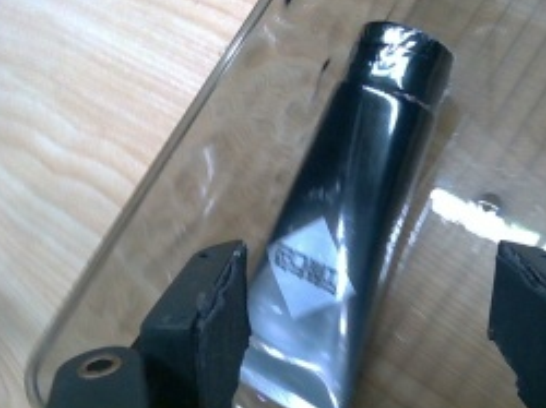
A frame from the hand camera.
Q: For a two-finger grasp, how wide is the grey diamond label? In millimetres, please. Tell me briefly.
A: Roughly 27 millimeters.
